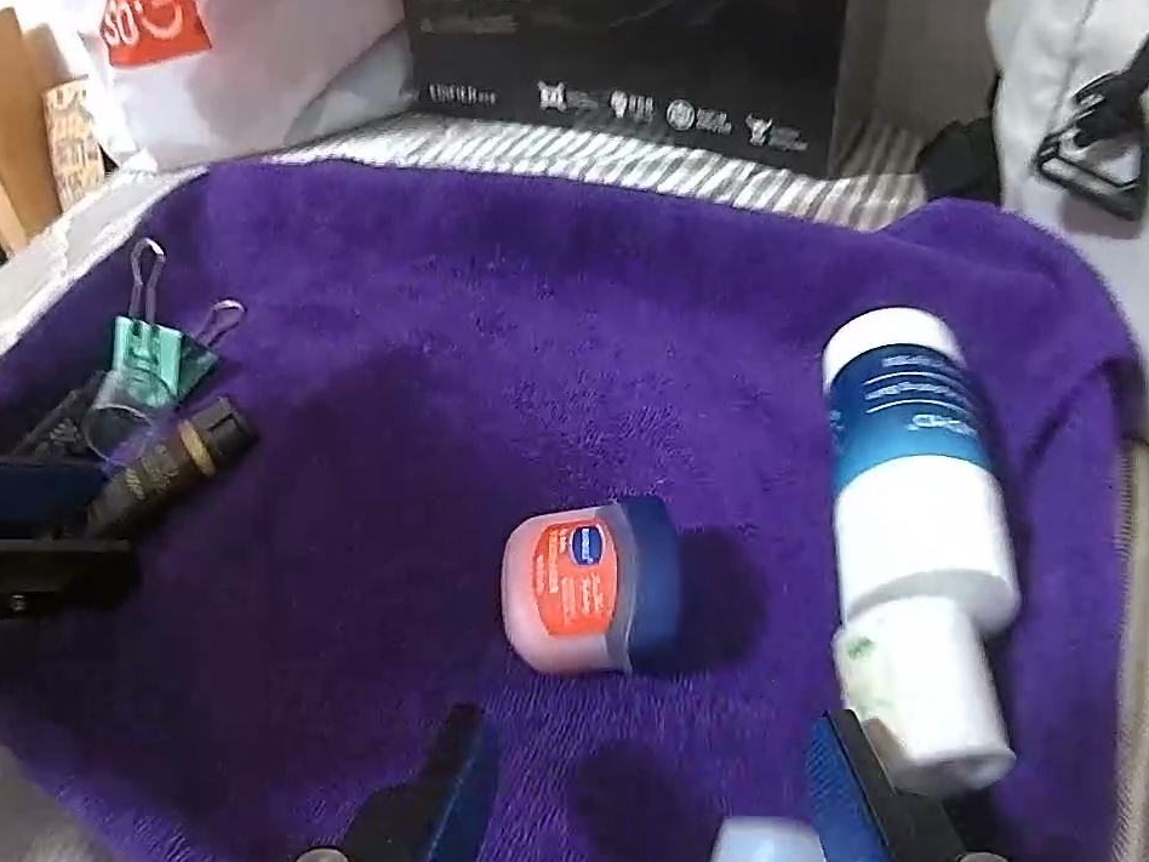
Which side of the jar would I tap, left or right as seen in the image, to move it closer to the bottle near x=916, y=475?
left
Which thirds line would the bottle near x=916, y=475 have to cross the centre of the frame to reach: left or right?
left
